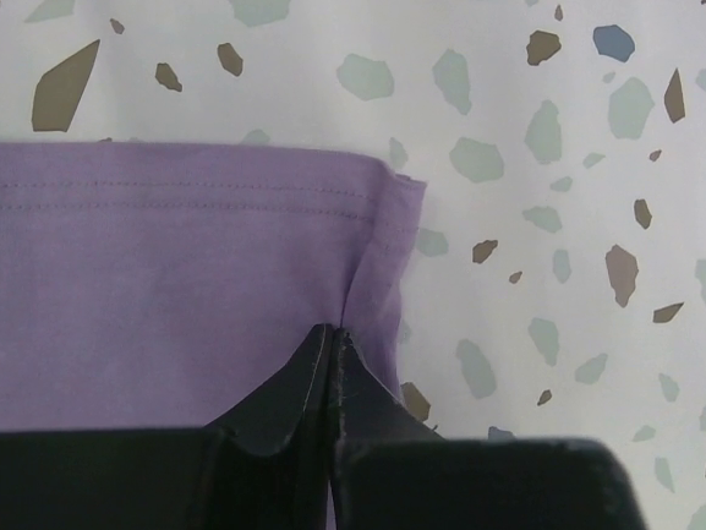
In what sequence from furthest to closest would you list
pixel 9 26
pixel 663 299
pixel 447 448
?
pixel 663 299
pixel 9 26
pixel 447 448

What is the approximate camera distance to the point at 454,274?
0.517 ft

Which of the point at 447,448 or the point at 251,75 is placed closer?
the point at 447,448

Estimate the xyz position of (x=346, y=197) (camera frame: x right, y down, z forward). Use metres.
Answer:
(-0.002, -0.022, 0.153)

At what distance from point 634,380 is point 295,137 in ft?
0.47

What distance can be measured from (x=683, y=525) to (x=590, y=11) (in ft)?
0.60

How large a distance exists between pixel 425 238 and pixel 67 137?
0.12 metres

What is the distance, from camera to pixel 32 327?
0.475 ft

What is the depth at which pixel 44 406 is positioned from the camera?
14.5 centimetres

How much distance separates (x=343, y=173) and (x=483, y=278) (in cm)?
5.8

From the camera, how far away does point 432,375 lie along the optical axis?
15.7 cm

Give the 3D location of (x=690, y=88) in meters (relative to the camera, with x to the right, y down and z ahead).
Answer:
(0.120, -0.063, 0.166)

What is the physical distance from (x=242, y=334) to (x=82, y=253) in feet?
0.18

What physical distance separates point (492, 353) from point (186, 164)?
0.380 feet

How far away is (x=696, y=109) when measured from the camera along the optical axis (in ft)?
0.55

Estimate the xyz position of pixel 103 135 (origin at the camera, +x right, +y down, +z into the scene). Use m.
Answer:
(-0.077, -0.040, 0.147)

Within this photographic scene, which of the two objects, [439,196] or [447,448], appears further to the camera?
[439,196]

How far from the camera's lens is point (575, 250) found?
0.16m

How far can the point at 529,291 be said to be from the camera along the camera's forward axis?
160 millimetres

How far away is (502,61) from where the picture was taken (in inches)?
6.27

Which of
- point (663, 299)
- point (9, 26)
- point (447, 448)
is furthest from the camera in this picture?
point (663, 299)

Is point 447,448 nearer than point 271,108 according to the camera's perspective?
Yes

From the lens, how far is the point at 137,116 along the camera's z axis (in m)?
0.15
